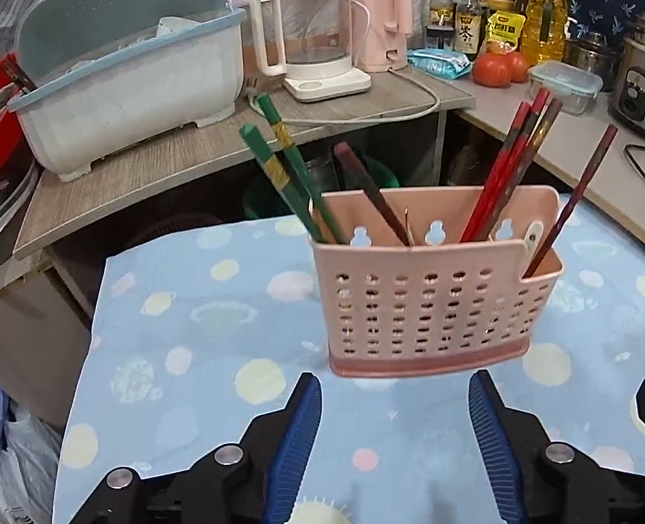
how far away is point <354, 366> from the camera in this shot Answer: 32 cm
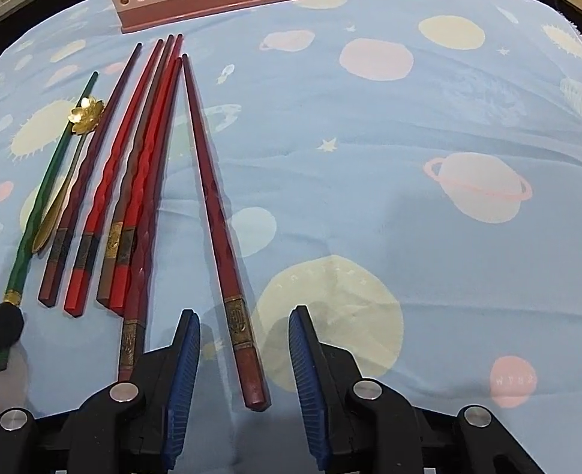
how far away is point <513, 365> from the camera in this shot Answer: 11 cm
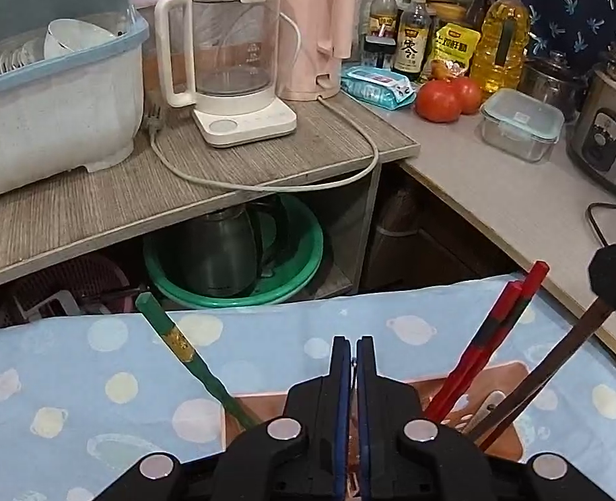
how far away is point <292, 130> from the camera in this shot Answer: 59 cm
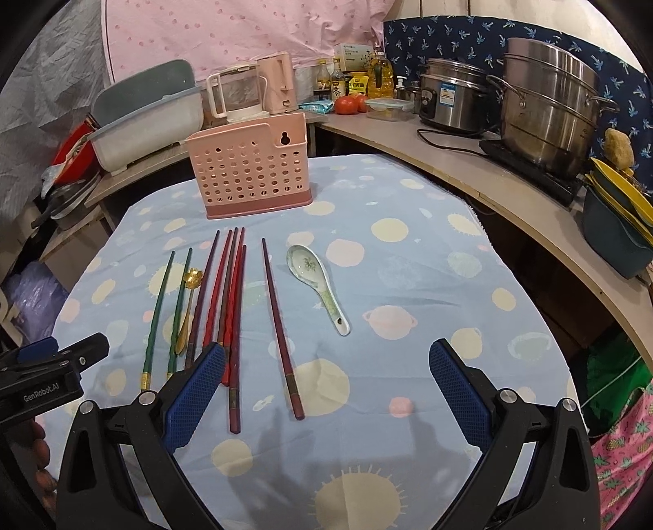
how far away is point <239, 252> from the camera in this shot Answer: 32 cm
